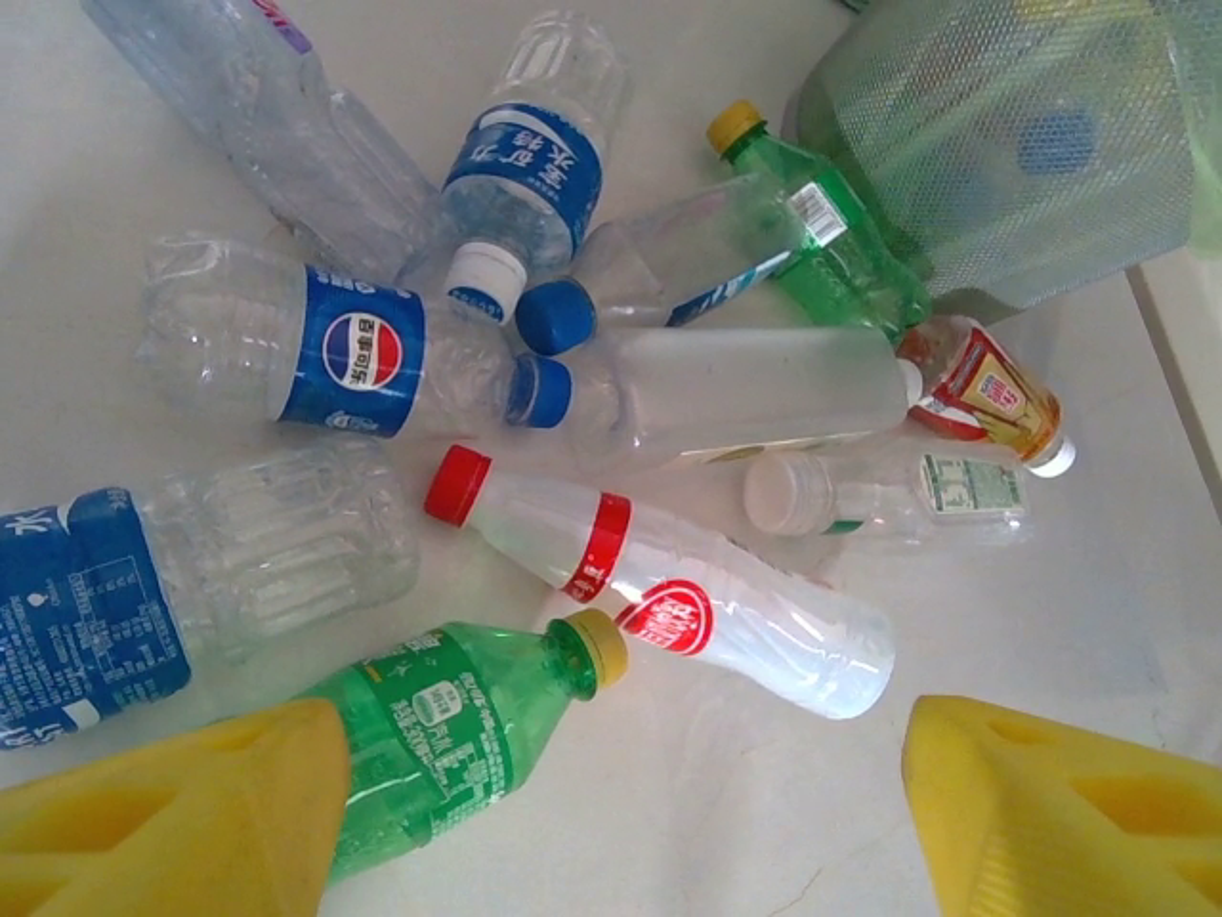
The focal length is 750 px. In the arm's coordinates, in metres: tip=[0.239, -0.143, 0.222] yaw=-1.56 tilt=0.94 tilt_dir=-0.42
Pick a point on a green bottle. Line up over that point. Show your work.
Green bottle: at (451, 715)
Spot straight below the gripper: (372, 748)
Gap right in the image ≈ 0.022 m
Gap up in the image ≈ 0.009 m
Image right, in the arm's axes = (cos(yaw), sin(yaw)) = (cos(-1.56), sin(-1.56)) = (0.011, -1.000)
Image up, in the arm's axes = (-sin(yaw), cos(yaw)) = (1.000, 0.011)
Move = gap right · image right + gap up · image up = 0.022 · (0.011, -1.000) + 0.009 · (1.000, 0.011) = (0.009, -0.022) m
Goal = tip + move = (0.239, -0.143) + (0.009, -0.022) = (0.248, -0.165) m
Distance to move = √(0.009² + (-0.022)²) = 0.024 m
Already lined up (within 0.02 m)? 0.024 ≥ 0.02, so no
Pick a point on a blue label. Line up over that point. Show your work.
Blue label: at (90, 644)
Spot straight below the gripper: (372, 748)
Gap right in the image ≈ -0.074 m
Gap up in the image ≈ 0.025 m
Image right, in the arm's axes = (cos(yaw), sin(yaw)) = (cos(-1.56), sin(-1.56)) = (0.011, -1.000)
Image up, in the arm's axes = (-sin(yaw), cos(yaw)) = (1.000, 0.011)
Move = gap right · image right + gap up · image up = -0.074 · (0.011, -1.000) + 0.025 · (1.000, 0.011) = (0.024, 0.074) m
Goal = tip + move = (0.239, -0.143) + (0.024, 0.074) = (0.263, -0.069) m
Distance to move = √(0.024² + 0.074²) = 0.078 m
Already lined up (within 0.02 m)? 0.078 ≥ 0.02, so no
